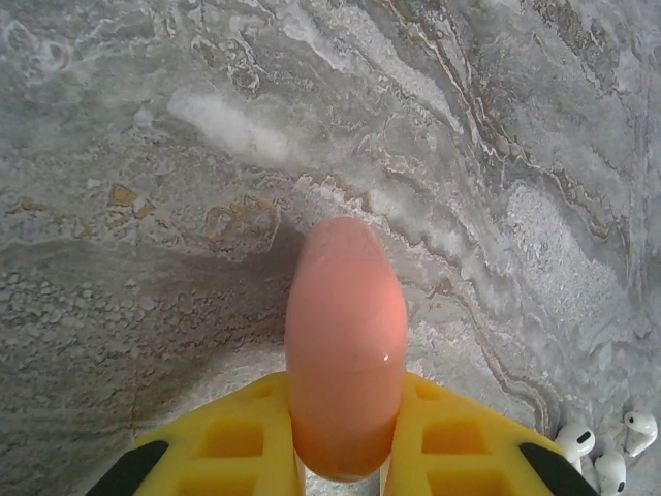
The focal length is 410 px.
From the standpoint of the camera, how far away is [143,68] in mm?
94

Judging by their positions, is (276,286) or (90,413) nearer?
(90,413)

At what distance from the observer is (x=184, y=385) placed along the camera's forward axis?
0.098 meters

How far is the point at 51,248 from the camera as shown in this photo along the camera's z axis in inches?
3.25

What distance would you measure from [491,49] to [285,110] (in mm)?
119

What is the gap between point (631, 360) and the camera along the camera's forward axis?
0.291 metres

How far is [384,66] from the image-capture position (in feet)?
0.464

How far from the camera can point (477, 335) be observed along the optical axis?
17.4cm

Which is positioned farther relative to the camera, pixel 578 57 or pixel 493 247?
pixel 578 57

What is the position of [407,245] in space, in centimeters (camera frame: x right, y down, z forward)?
(2.6, -0.1, 14.7)

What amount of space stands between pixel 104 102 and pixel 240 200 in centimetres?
3.8

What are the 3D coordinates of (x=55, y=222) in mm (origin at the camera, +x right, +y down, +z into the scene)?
(-58, -5, 83)

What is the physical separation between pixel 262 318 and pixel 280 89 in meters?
0.065

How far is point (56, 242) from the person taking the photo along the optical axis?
0.272ft

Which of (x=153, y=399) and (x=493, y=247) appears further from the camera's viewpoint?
(x=493, y=247)

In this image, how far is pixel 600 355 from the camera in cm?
25.6

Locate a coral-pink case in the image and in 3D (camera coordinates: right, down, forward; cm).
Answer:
[346,351], at (0.2, 1.6, 6.3)

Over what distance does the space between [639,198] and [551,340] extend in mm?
172
